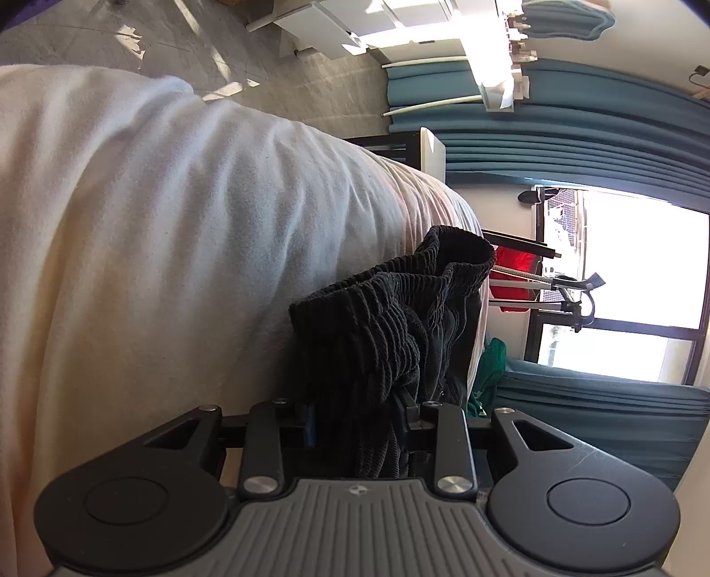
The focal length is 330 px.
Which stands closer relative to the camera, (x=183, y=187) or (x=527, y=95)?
(x=183, y=187)

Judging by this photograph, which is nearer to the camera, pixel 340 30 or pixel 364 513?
pixel 364 513

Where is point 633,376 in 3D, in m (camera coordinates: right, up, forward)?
(1.829, -0.442, 1.605)

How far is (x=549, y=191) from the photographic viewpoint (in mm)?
1680

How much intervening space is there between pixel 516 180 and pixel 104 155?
1.939 meters

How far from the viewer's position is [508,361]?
6.164 feet

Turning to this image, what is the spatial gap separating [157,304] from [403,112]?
1993 mm

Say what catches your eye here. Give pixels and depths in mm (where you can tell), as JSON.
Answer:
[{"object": "ribbed elastic waistband", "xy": [400, 311]}, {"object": "metal stand", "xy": [555, 284], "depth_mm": 1248}, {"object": "pale bed cover", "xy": [178, 244], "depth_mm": 107}]

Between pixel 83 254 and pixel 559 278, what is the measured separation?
1.548 metres

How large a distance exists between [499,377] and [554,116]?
1567mm

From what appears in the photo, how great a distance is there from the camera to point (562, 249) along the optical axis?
180.7 cm

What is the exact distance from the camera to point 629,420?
1.524 metres

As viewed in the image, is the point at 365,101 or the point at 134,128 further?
the point at 365,101

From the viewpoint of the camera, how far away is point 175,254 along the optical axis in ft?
0.347

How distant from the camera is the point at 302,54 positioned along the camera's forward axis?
97.3cm

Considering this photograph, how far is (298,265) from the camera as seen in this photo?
0.169 metres

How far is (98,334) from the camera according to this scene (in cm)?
7.8

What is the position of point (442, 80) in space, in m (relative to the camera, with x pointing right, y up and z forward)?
(0.481, 1.329, 1.539)
